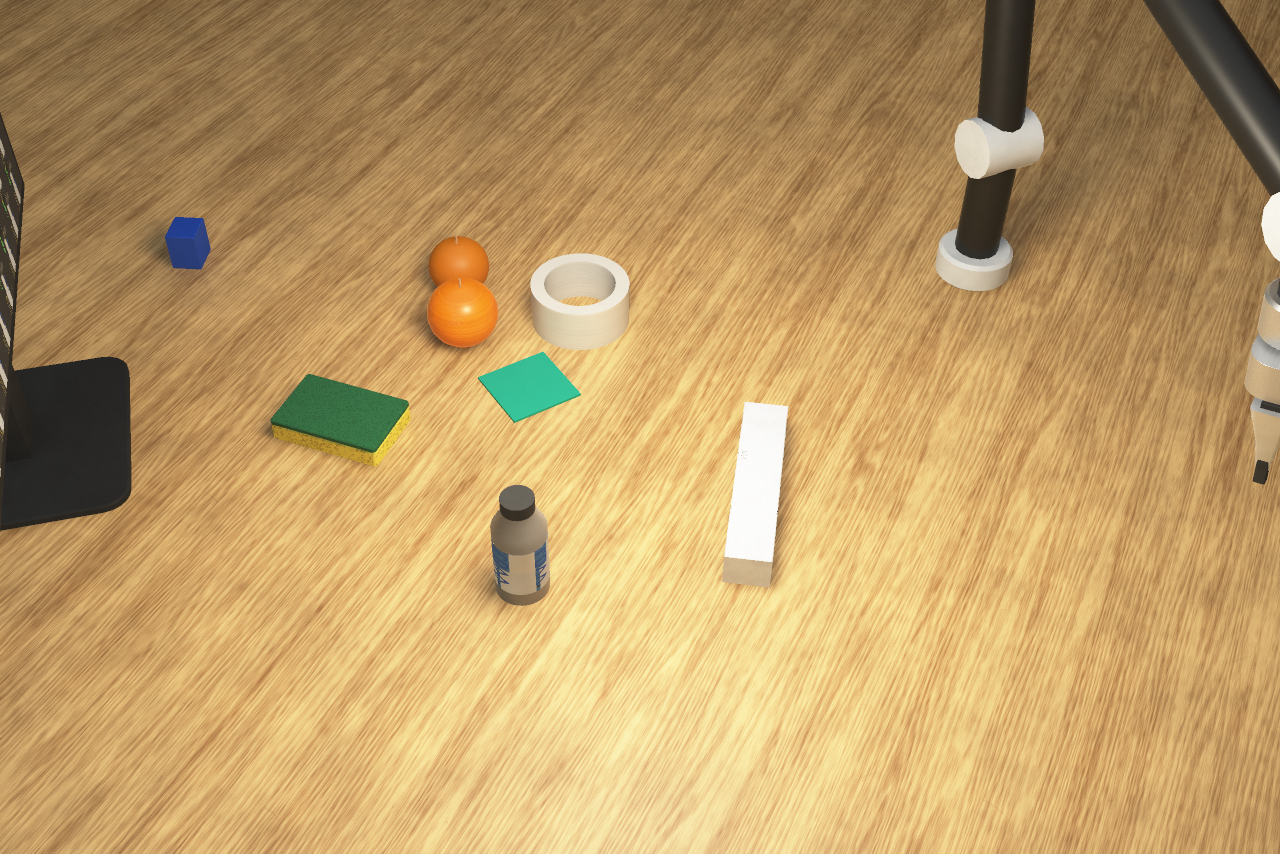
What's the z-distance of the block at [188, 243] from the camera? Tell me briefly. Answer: Maybe 5.2 feet.
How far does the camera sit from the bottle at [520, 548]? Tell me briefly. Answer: Close to 4.0 feet.
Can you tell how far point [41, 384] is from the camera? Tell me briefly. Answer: Around 4.8 feet.
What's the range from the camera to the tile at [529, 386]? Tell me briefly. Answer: That's 4.8 feet.
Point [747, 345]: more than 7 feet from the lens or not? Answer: No
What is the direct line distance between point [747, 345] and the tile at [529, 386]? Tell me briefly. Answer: The distance is about 0.8 feet.
